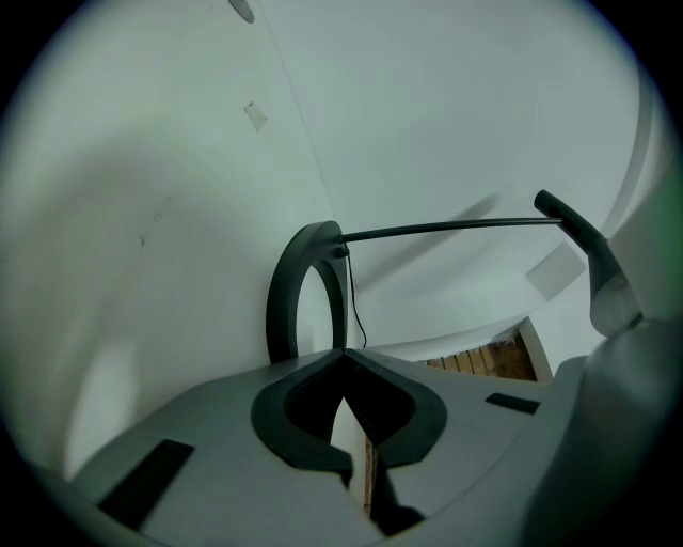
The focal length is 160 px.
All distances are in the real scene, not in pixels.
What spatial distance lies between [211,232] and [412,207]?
0.315 metres

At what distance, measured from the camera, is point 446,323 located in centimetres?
41.1

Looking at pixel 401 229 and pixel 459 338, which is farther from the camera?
pixel 459 338

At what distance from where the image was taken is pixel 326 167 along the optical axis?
235mm

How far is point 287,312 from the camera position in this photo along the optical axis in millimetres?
80

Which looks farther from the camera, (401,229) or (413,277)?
(413,277)

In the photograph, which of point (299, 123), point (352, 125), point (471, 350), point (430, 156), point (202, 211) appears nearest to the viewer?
point (202, 211)

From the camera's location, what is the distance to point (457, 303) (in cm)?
43.8

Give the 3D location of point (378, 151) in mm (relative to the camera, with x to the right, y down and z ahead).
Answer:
(59, -187, 213)

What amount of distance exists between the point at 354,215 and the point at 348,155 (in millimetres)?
109

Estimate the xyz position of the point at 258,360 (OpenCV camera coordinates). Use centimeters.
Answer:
(-4.2, 4.6, 7.2)

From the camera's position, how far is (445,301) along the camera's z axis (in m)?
0.454

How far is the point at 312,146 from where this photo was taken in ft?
0.690

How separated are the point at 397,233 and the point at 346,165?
5.83 inches

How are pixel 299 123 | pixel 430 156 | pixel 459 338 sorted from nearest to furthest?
1. pixel 299 123
2. pixel 430 156
3. pixel 459 338

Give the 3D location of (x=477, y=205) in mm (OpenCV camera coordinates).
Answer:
(286, -137, 261)

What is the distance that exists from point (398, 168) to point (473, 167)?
0.145m

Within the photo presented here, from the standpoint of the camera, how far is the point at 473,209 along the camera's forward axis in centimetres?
27.0

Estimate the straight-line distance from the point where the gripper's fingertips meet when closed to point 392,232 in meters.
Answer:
0.134

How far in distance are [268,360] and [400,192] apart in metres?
0.303

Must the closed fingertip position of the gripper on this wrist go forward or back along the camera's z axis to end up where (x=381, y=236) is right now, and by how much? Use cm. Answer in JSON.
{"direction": "forward", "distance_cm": 7.6}

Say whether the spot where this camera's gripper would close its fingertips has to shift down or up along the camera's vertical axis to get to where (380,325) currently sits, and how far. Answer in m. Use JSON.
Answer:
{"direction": "down", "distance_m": 0.109}

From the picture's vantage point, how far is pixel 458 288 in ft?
1.505

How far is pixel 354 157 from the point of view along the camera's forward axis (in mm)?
222

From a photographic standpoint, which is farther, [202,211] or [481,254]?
[481,254]

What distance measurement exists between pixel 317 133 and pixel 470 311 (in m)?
0.587

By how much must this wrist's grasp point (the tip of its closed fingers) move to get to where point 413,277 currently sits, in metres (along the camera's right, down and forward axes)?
(0.195, -0.037, 0.310)
